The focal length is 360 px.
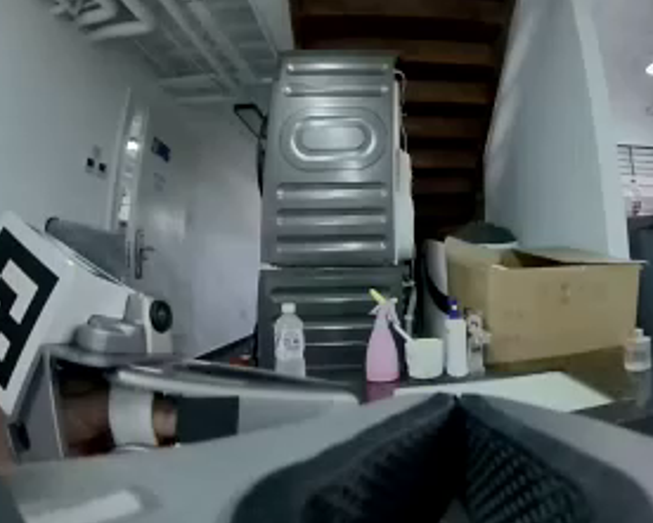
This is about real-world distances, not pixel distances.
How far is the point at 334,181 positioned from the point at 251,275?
7.489 feet

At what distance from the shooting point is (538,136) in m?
1.629

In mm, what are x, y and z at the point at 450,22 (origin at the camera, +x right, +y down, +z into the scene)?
(611, -1347, 1655)

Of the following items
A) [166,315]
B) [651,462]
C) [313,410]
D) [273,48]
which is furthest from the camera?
[273,48]

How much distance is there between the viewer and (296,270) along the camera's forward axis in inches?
50.74

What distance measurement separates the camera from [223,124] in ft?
11.205

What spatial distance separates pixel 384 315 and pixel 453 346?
0.195 m

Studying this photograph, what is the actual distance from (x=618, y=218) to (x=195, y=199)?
10.758 ft

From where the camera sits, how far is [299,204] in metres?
1.292

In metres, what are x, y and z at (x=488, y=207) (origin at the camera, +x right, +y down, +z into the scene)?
(1.342, -0.453, 2.762)

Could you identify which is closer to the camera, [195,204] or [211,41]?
[211,41]

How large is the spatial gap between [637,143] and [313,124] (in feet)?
17.621

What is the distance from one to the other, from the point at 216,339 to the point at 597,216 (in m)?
3.181

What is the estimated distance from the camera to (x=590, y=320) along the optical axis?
2.802 ft

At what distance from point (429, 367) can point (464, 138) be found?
1.906 metres

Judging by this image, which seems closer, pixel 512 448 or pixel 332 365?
pixel 512 448

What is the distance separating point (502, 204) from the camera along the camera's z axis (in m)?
2.346

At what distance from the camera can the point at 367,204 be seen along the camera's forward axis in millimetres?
1253

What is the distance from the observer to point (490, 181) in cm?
263.5

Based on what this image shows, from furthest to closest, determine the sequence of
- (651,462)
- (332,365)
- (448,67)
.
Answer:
(448,67) > (332,365) > (651,462)

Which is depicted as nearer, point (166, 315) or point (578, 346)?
point (166, 315)

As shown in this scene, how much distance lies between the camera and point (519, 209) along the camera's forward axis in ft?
6.576

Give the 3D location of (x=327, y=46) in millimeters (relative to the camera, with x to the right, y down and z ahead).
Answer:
(-62, -1275, 1978)
